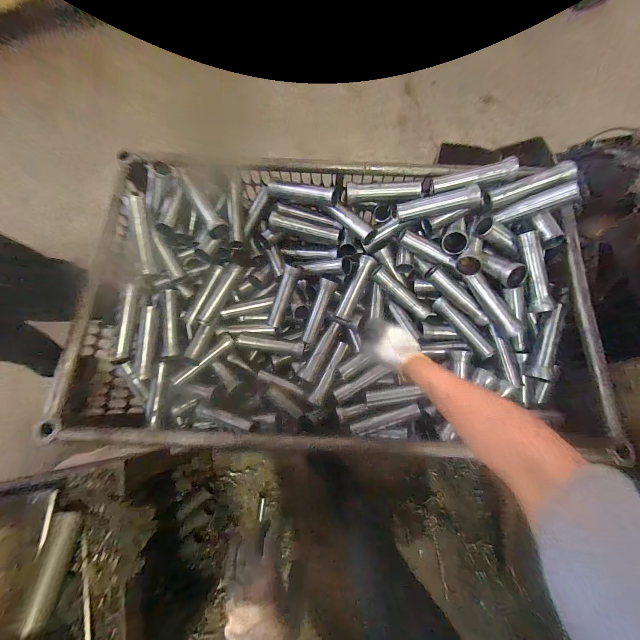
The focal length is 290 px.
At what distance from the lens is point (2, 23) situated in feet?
5.128

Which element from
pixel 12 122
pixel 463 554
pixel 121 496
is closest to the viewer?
pixel 121 496

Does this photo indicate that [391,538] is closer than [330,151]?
Yes

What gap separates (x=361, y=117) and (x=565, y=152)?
965 mm

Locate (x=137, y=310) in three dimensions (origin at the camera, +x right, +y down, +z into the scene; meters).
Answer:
(-0.481, -0.026, 0.760)

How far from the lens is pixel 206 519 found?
3.103 feet

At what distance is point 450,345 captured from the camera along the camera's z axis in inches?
29.77

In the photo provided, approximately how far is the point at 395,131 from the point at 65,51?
5.983 ft

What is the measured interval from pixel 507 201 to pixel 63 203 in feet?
5.737

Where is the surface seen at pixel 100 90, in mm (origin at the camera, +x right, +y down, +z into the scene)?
(-1200, -1252, 1599)

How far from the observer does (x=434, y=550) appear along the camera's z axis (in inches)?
40.12

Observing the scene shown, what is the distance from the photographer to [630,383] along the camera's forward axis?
0.590m

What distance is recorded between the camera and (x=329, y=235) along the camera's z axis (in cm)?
77.7

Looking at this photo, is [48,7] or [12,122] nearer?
[12,122]

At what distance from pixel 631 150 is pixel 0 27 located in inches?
122.11

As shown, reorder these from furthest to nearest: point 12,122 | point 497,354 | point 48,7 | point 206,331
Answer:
point 48,7 → point 12,122 → point 206,331 → point 497,354

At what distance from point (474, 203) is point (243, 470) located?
3.839 feet

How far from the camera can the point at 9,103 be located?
4.789 ft

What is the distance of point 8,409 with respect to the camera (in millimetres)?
1169

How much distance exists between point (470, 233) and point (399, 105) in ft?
3.931

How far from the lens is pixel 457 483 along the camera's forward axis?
1065 millimetres

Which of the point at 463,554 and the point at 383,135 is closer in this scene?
the point at 463,554

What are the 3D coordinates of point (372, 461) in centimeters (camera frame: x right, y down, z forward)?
(20.5, 55.6, 111.9)
